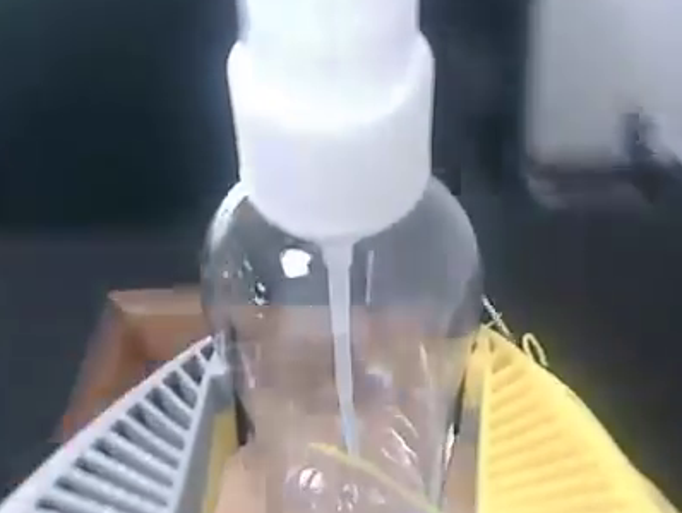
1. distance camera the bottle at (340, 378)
around 10.9 centimeters
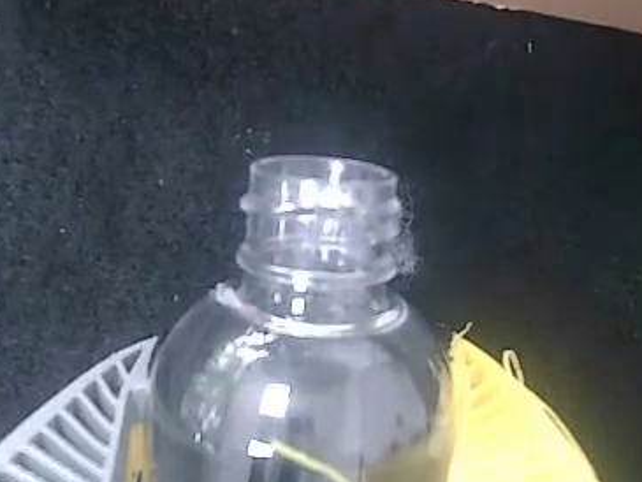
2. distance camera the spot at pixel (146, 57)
around 15.7 centimeters
